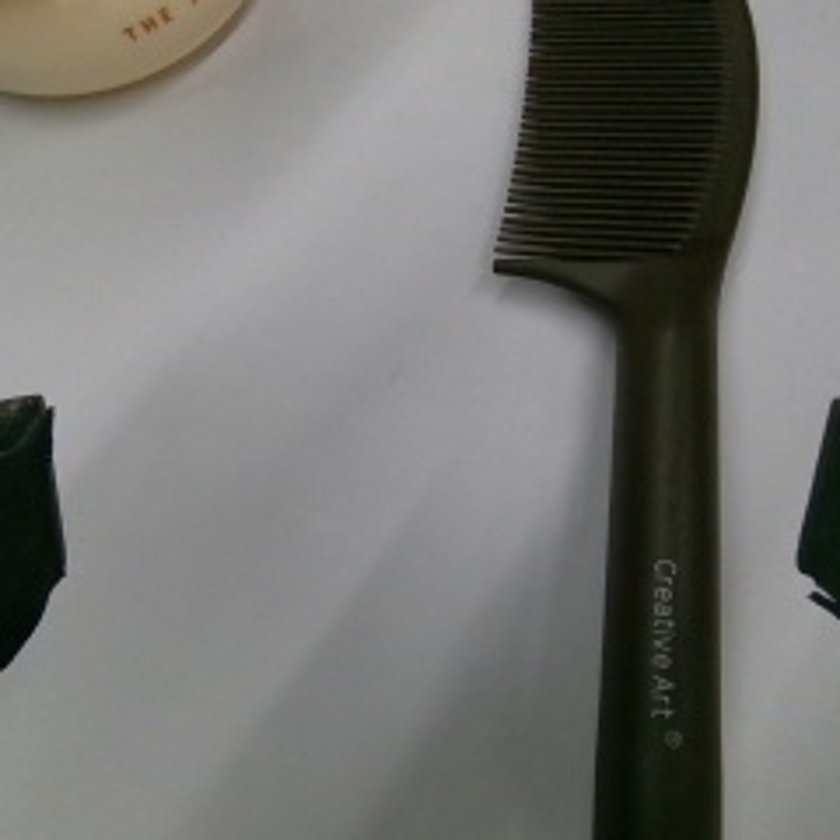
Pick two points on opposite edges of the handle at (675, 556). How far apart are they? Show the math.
Actual span ~ 1.7 cm
Edges: (610, 556), (715, 556)
Span in pixels = 715 - 610 = 105 px
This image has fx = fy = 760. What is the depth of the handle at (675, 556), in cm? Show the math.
Depth = focal length * actual span / span in pixels = 760 * 1.7 / 105 = 12.3 cm
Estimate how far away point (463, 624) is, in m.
0.142
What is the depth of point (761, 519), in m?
0.144
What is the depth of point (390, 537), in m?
0.148
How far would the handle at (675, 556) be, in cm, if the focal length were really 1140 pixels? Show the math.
Depth = focal length * actual span / span in pixels = 1140 * 1.7 / 105 = 18.5 cm
